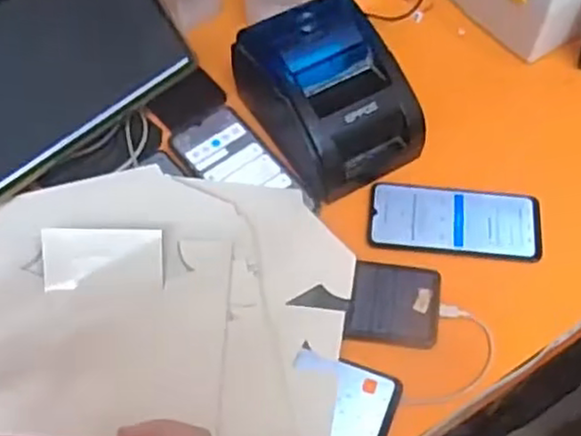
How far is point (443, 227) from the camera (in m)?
0.677
